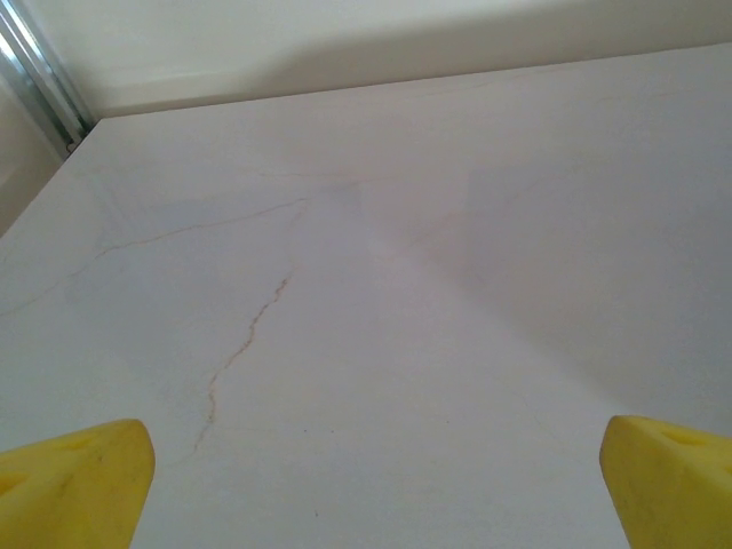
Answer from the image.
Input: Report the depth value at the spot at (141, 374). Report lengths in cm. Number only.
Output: 21.6
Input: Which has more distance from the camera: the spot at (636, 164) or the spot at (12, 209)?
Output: spot at (12, 209)
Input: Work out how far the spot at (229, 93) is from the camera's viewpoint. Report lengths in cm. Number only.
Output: 43.9
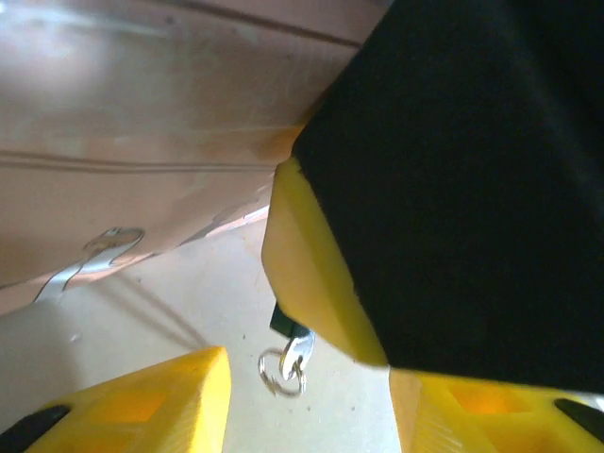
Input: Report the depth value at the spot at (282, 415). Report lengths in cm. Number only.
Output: 11.5
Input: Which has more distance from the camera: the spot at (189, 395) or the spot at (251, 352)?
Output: spot at (251, 352)
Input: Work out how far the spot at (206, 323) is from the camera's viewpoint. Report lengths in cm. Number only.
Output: 11.1
